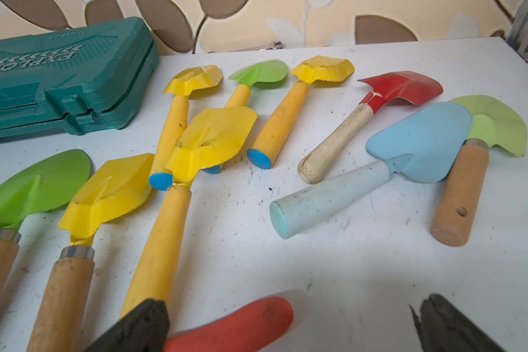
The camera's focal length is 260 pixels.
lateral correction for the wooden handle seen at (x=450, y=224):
right
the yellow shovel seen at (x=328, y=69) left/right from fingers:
right by 4.5 centimeters
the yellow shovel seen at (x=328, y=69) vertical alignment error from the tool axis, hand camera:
up by 4.6 centimeters
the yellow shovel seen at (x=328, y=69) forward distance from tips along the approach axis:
24.8 centimeters
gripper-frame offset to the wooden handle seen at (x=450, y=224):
right by 10.5 centimeters, down by 2.1 centimeters and forward by 7.5 centimeters
